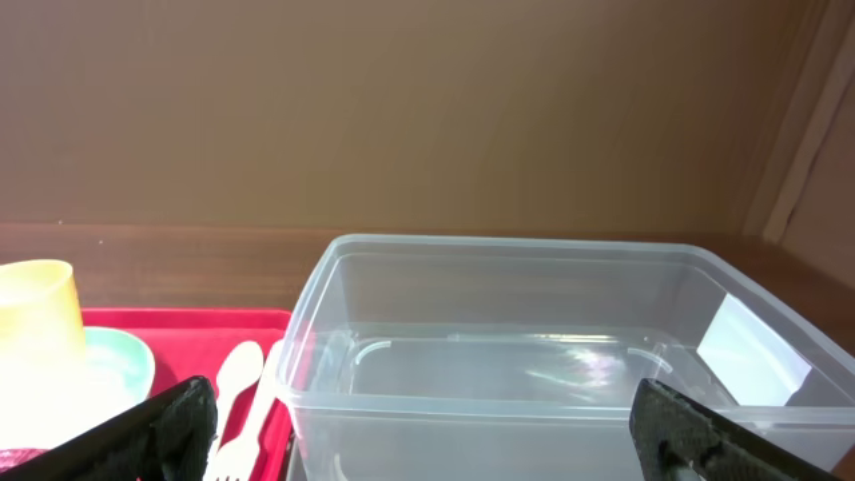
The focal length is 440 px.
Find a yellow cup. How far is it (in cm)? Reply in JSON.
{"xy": [43, 341], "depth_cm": 29.1}
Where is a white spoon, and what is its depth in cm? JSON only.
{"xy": [242, 366], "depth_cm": 34.4}
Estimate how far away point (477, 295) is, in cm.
39.3
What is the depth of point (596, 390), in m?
0.348
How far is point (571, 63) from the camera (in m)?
0.540
